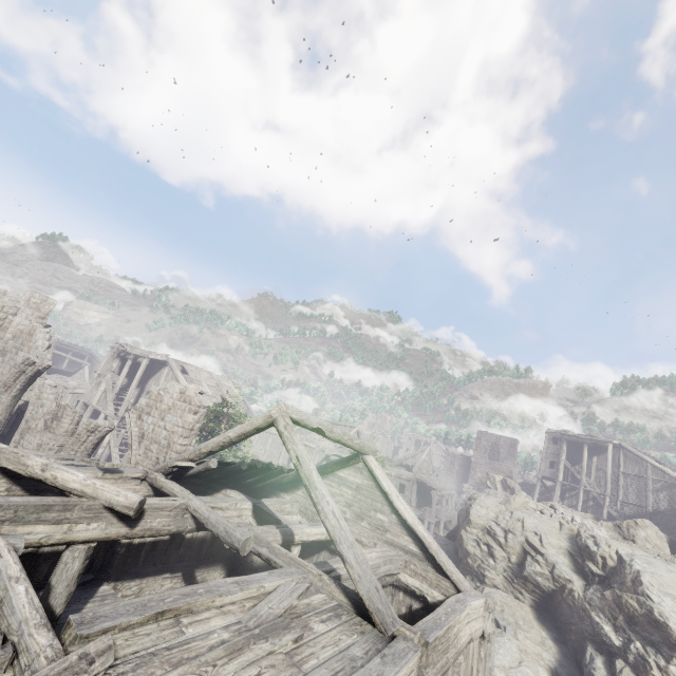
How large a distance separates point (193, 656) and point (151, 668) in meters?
0.51

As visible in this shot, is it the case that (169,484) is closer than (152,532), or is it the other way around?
(152,532)

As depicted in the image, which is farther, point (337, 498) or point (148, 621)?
point (337, 498)

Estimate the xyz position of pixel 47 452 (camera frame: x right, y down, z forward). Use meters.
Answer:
(-12.85, 5.06, 14.92)

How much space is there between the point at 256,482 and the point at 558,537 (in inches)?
587

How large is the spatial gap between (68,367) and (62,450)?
50378 mm

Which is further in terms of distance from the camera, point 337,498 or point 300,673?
point 337,498

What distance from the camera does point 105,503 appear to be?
7426mm

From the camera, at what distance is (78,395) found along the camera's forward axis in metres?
32.9

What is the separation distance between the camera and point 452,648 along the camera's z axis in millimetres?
6766

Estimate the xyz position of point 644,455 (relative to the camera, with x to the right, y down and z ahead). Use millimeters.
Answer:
(31887, 12239, 35125)

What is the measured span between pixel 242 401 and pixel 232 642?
173 ft

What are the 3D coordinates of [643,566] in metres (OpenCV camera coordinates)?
(11.92, 8.92, 13.18)

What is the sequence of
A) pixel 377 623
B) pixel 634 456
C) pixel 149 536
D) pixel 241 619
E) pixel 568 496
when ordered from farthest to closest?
pixel 568 496 → pixel 634 456 → pixel 149 536 → pixel 377 623 → pixel 241 619

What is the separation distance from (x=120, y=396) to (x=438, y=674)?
106ft

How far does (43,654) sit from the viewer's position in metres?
3.36

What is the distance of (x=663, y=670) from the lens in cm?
1086

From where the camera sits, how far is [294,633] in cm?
491

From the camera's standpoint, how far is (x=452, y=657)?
6633mm

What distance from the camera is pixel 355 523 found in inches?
456

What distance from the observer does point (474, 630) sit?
8.05m

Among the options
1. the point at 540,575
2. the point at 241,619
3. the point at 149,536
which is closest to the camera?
the point at 241,619

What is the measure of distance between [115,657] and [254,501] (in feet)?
24.9
